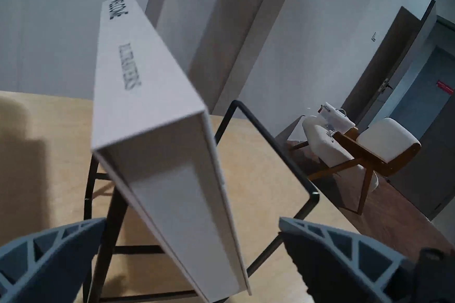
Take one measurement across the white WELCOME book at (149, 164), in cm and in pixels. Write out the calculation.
True span: about 3.3 cm
Edge pixels: (116, 187), (211, 124)
Span in pixels = sqrt((211 - 116)^2 + (187 - 124)^2) = 114 px
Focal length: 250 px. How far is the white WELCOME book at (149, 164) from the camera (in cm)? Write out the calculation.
Depth = focal length * true span / span in pixels = 250 * 3.3 / 114 = 7.2 cm
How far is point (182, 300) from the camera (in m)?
0.21
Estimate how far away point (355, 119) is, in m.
3.04
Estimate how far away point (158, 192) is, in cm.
8.2
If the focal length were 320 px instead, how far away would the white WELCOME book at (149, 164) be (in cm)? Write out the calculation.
Depth = focal length * true span / span in pixels = 320 * 3.3 / 114 = 9.3 cm
